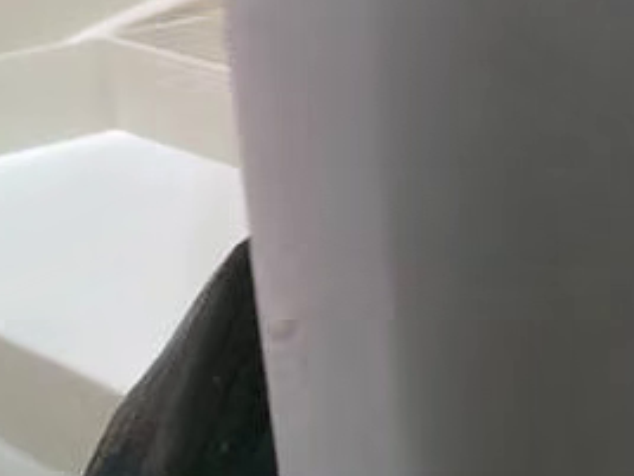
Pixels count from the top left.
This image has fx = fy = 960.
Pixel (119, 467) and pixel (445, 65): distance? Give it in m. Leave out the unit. 0.034
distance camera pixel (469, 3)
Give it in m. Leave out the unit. 0.048
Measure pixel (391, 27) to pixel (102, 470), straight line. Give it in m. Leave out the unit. 0.035
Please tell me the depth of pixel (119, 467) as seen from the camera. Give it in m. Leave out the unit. 0.065
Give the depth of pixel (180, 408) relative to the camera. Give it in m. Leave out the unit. 0.067
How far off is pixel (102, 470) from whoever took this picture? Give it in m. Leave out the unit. 0.066
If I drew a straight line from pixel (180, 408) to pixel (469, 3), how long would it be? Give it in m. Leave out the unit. 0.034
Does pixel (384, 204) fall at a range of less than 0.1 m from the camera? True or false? true
